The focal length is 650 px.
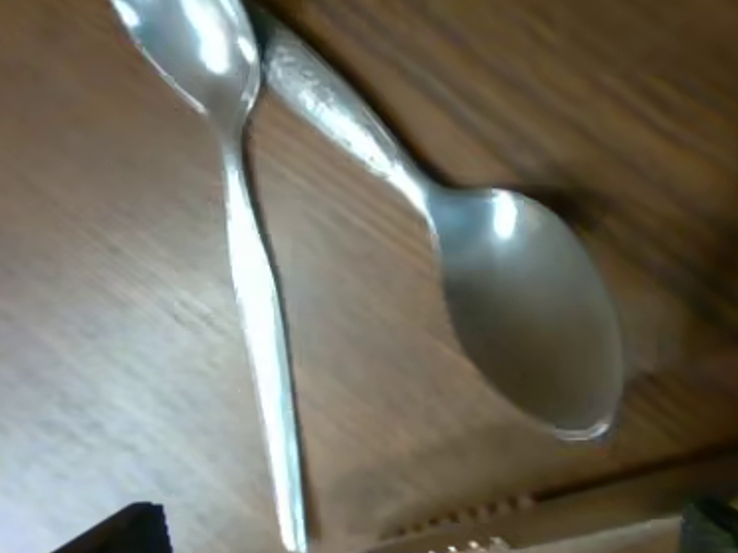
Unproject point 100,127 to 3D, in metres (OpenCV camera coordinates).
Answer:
(-0.059, -0.033, 0.150)

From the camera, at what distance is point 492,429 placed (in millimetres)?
125

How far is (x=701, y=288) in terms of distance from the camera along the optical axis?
98 mm

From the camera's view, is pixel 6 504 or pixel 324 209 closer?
pixel 324 209

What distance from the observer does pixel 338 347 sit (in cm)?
13.6

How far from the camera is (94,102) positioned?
149mm

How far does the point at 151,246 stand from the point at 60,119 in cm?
3.6

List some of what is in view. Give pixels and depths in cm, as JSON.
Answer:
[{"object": "serrated knife", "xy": [665, 500], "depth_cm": 10.8}]

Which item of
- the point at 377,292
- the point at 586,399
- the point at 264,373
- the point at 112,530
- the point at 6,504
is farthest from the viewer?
the point at 6,504

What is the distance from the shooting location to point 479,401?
0.124 metres

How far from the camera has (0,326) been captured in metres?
0.192

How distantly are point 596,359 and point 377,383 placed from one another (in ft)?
0.156

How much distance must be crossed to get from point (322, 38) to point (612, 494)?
3.89 inches

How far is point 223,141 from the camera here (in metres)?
0.134

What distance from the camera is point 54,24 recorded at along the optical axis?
5.83 inches

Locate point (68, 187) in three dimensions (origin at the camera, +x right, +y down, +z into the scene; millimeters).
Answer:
(-71, -21, 161)

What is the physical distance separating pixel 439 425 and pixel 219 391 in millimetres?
57

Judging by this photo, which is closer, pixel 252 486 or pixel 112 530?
pixel 112 530
